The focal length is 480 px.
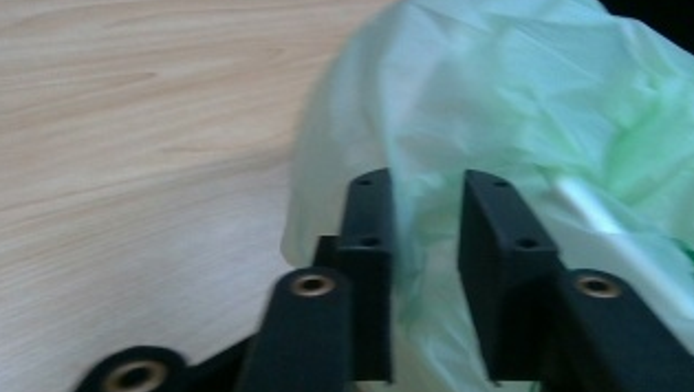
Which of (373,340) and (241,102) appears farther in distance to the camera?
(241,102)

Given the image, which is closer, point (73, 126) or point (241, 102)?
point (73, 126)

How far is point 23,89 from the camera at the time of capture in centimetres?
26.1

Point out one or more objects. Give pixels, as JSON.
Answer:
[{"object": "bag", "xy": [534, 75]}]

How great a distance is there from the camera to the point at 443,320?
121mm

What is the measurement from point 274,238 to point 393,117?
0.463 feet

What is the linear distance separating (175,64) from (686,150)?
0.928 feet

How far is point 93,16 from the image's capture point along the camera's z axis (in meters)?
0.313

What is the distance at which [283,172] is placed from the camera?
0.288 meters

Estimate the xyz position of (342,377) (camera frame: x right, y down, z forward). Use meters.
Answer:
(0.000, 0.021, 0.055)

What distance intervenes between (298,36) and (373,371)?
0.338 meters

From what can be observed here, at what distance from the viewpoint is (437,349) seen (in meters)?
0.123

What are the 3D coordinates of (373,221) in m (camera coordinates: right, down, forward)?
(0.005, 0.005, 0.087)

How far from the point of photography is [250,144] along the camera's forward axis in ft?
0.960

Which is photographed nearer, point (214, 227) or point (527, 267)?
point (527, 267)

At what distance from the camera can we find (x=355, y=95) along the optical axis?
149 millimetres

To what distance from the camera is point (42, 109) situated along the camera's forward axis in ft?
0.845

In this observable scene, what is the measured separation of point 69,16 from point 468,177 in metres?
0.302
